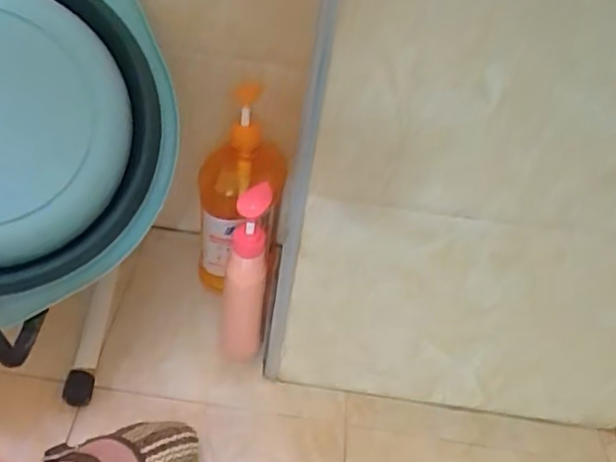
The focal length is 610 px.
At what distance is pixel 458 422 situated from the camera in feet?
2.372

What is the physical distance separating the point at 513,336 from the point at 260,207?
300 mm

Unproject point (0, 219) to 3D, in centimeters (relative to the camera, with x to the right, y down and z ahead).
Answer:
(-29.3, -1.1, 56.7)

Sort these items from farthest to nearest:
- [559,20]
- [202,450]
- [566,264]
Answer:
[202,450] → [566,264] → [559,20]

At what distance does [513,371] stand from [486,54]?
0.383m

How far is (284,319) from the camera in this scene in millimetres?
670

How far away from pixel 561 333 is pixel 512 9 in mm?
361

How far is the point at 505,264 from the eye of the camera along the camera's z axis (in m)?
0.593

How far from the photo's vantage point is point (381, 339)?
26.43 inches

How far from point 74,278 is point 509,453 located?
512mm

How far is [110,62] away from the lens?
2.010 feet

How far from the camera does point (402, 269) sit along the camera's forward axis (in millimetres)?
599

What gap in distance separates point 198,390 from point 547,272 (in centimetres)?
39.7

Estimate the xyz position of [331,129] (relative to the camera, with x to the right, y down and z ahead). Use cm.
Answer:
(1.9, -8.4, 50.4)

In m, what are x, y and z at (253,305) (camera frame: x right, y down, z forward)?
(-0.062, 0.085, 0.702)

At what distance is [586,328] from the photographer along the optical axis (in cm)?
64.6

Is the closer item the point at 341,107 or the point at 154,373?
the point at 341,107

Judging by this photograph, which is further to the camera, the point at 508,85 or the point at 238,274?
the point at 238,274

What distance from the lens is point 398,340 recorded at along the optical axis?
67.3cm

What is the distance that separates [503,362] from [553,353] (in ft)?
0.168

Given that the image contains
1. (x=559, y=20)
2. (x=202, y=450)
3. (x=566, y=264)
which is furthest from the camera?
(x=202, y=450)

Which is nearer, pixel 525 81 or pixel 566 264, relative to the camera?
pixel 525 81

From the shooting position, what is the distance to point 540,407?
726mm
